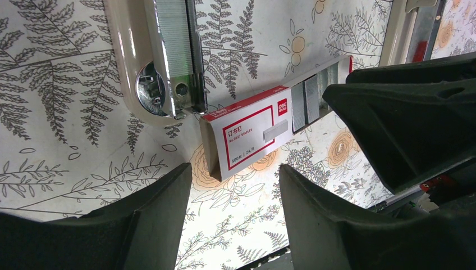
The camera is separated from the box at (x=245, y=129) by 14 centimeters.
